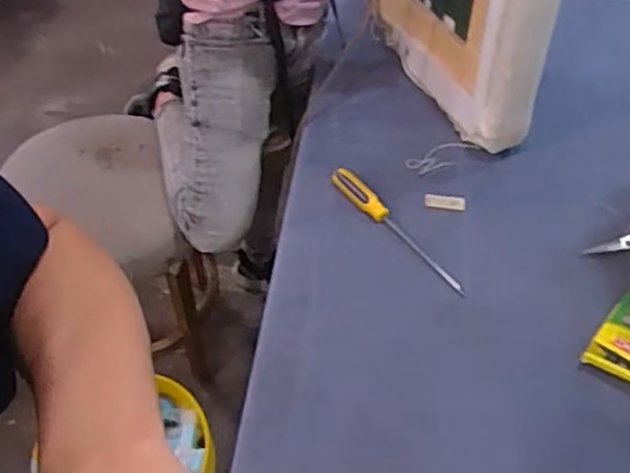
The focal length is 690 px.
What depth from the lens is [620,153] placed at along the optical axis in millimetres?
1188

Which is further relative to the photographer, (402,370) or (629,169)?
(629,169)

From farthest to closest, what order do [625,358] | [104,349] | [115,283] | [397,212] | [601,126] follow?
[601,126] → [397,212] → [625,358] → [115,283] → [104,349]

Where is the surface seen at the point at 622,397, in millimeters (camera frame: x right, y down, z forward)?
(379, 198, 874)

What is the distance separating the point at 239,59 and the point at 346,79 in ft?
0.77

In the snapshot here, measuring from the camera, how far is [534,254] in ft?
3.37

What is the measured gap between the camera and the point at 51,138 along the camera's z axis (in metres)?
1.53

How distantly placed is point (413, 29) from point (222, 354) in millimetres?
985

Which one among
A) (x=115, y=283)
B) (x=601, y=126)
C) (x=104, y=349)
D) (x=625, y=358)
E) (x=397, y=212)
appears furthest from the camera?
(x=601, y=126)

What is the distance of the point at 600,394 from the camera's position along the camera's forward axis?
0.88 m

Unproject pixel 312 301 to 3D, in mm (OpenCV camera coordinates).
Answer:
(-3, 93, 999)

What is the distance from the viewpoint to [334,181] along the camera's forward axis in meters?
1.12

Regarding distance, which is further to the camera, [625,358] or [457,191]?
[457,191]

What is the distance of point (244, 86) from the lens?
1.23m

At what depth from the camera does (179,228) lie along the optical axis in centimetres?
129.5

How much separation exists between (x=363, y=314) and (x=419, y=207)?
0.755ft

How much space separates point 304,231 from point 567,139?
0.49 metres

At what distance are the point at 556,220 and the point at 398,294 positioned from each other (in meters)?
0.28

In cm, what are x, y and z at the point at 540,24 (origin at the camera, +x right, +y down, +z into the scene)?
(33.4, -31.4, 104.5)

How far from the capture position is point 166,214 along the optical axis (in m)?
1.35

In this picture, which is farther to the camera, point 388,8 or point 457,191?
point 388,8

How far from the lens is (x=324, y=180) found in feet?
3.72

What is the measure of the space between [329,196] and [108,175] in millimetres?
570
